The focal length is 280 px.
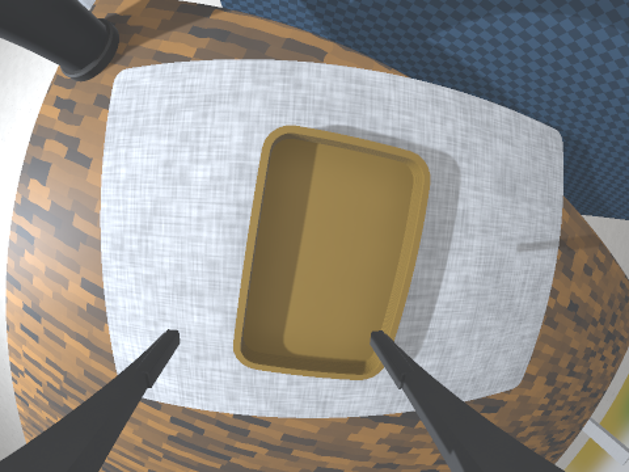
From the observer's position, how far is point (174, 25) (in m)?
0.25

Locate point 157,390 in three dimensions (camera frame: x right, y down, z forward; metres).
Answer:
(-0.203, 0.208, 0.299)

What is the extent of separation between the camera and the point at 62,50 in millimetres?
166

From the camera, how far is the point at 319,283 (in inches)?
11.81

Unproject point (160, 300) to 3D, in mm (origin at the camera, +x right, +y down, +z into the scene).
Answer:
(-174, 75, 286)

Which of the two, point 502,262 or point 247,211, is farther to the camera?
point 502,262

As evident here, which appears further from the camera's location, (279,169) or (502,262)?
(502,262)

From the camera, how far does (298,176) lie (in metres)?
0.28

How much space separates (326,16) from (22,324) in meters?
0.90

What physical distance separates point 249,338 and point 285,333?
0.133 ft

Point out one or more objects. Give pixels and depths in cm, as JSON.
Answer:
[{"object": "tray", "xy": [328, 252], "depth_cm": 29.7}]

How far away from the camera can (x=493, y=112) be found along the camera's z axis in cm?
30.3

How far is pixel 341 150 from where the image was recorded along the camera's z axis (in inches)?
11.22

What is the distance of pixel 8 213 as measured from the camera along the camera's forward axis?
0.82m

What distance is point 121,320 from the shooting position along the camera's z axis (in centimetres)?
28.2

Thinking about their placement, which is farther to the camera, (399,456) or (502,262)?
(399,456)

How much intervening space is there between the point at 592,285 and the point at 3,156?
7.326 feet

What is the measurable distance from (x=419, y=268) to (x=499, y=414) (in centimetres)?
37.4
